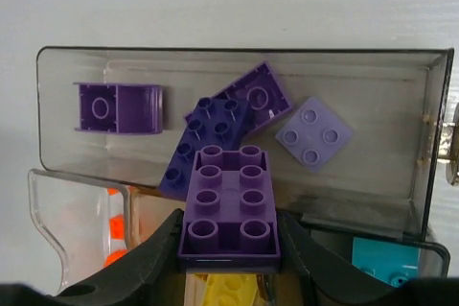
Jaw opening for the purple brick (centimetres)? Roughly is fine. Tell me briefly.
That'd be about 3 cm.
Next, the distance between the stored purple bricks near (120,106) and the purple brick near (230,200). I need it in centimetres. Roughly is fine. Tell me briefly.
~12 cm
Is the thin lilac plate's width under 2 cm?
no
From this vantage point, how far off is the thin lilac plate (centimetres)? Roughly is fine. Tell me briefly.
It's roughly 21 cm from the lens.
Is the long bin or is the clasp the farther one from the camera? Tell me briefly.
The long bin is more distant.
